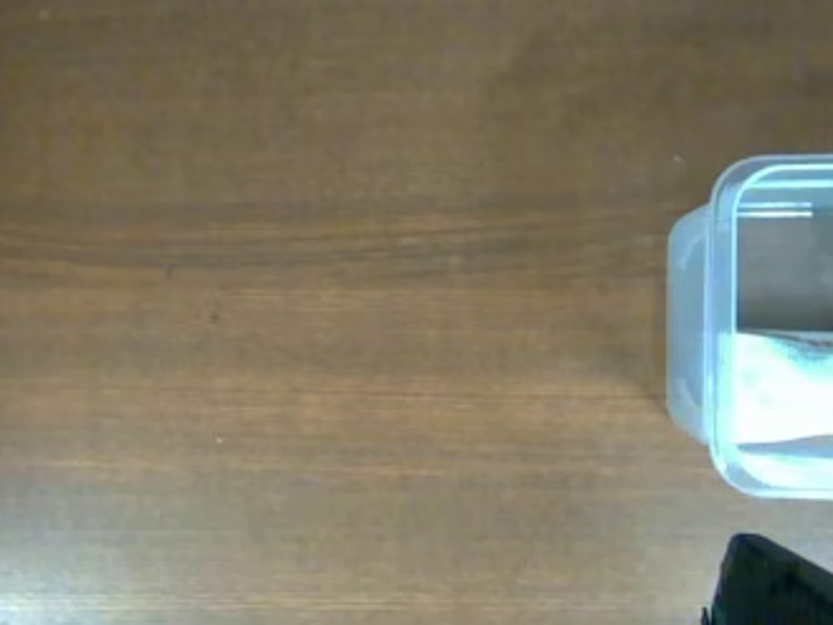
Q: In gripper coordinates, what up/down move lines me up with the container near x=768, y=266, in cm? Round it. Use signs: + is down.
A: 10
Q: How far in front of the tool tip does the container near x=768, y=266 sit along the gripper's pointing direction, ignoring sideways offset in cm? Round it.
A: 31
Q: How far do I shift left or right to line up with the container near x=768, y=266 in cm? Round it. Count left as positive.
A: -22
